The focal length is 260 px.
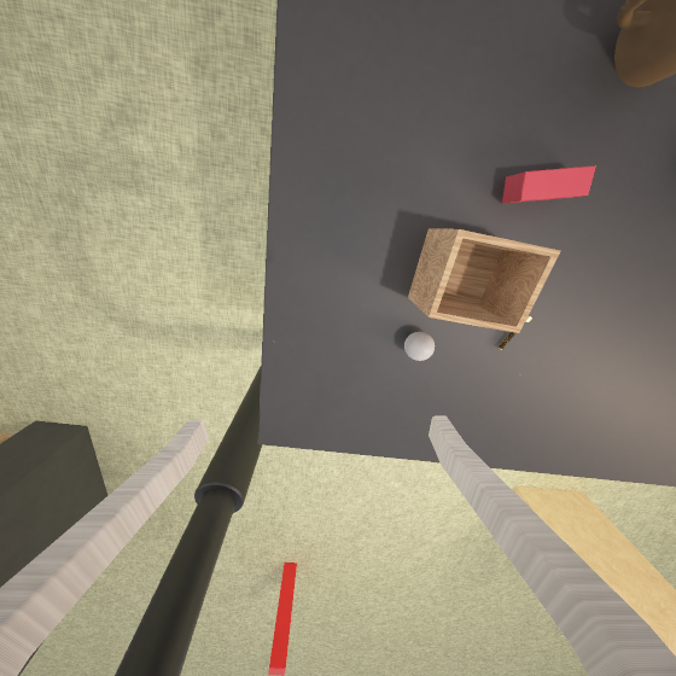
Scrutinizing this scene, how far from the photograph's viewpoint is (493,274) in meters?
0.33

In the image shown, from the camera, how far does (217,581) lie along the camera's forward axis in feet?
6.24

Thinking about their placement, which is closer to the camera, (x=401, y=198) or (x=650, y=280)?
(x=401, y=198)

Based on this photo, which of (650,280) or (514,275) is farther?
(650,280)

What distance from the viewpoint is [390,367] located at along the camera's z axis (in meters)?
0.39

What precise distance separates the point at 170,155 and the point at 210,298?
1.614 feet

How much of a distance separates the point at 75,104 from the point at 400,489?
215.3 centimetres

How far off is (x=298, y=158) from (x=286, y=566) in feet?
7.77

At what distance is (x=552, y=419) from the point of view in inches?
17.07

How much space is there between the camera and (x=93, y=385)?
120.9 cm

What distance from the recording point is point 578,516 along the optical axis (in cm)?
141.3

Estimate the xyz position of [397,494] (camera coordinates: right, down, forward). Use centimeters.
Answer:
(36.2, 94.6, 155.3)

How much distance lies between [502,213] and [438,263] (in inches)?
4.83

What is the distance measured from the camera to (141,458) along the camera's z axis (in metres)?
1.40

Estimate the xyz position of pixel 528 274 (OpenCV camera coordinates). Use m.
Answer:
(0.201, -0.067, 0.272)

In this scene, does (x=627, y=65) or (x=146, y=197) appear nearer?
(x=627, y=65)

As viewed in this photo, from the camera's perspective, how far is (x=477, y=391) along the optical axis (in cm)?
40.8

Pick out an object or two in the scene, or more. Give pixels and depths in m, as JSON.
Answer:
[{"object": "bin", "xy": [479, 279], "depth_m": 0.334}, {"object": "block", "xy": [548, 184], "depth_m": 0.265}, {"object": "ball", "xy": [419, 345], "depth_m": 0.333}, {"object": "bolt", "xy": [511, 336], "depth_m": 0.361}]
